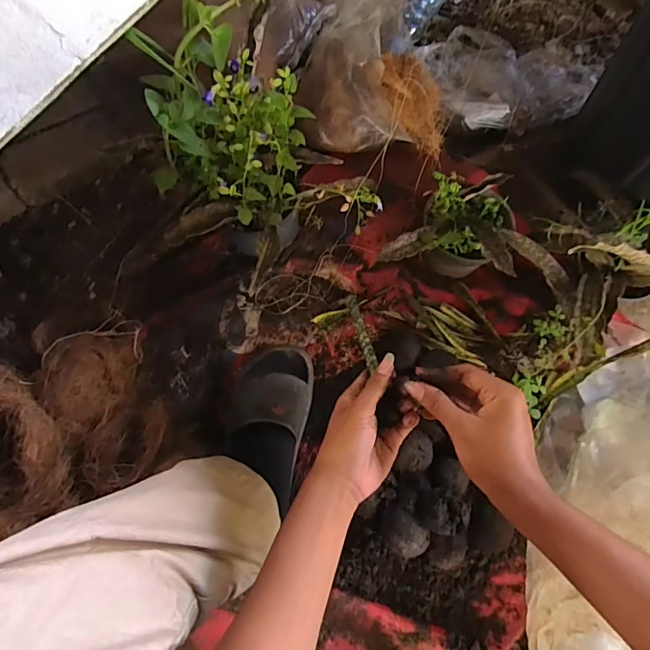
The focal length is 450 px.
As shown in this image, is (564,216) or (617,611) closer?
(617,611)

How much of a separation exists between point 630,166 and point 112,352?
767mm

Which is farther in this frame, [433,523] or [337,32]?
[337,32]

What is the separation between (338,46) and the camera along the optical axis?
64.9 centimetres

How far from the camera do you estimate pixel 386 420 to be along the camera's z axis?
42.1cm

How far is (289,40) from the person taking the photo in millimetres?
789

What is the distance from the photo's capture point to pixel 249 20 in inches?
24.74

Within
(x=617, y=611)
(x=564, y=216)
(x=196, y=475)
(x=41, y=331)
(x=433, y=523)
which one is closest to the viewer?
(x=617, y=611)

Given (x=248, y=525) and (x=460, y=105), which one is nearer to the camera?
(x=248, y=525)

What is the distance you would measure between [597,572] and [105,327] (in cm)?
62.1

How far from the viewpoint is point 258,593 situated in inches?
13.88

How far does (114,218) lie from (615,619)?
0.833 meters

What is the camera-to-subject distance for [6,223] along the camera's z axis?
773 mm

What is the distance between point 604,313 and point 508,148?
0.388 m

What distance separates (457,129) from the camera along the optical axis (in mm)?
830

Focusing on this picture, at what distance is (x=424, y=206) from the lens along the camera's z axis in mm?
681

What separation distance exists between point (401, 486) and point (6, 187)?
786mm

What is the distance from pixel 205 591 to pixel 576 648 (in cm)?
41.1

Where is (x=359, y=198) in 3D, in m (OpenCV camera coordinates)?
(0.050, -0.180, 0.625)

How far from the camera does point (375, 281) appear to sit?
72.8 centimetres

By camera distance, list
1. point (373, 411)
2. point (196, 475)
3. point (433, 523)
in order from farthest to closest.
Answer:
point (433, 523) > point (196, 475) > point (373, 411)

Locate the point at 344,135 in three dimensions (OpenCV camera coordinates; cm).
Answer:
(3.0, -29.8, 68.7)

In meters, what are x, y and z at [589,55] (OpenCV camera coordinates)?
(0.562, -0.572, 0.917)
